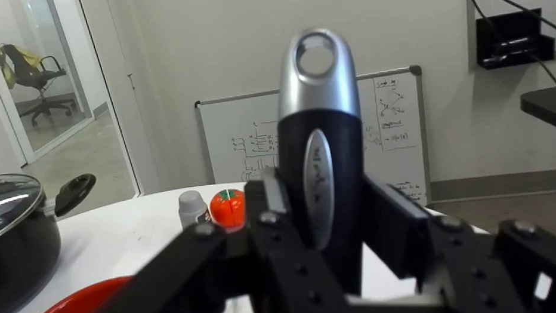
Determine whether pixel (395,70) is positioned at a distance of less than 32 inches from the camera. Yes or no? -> No
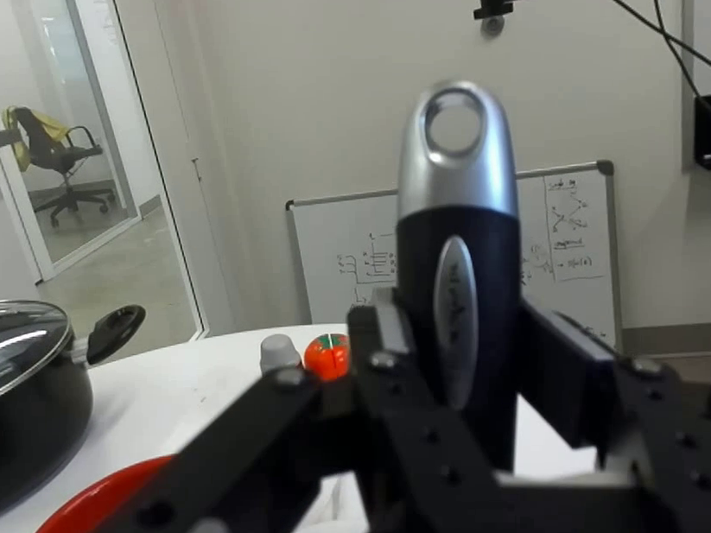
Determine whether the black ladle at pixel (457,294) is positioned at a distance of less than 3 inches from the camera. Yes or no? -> No
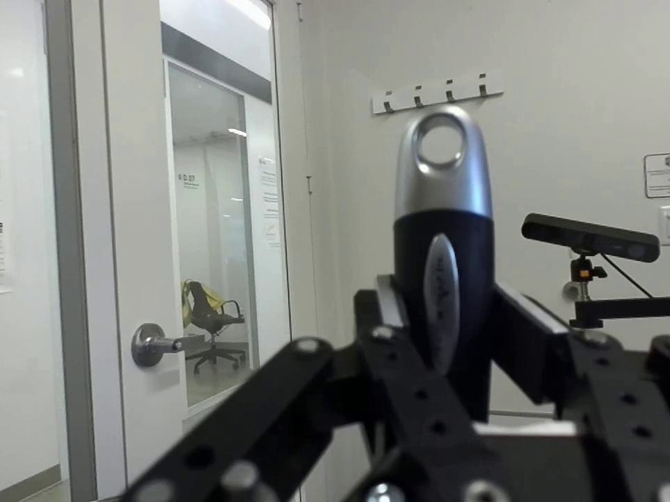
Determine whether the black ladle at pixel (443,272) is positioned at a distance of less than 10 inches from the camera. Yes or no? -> Yes
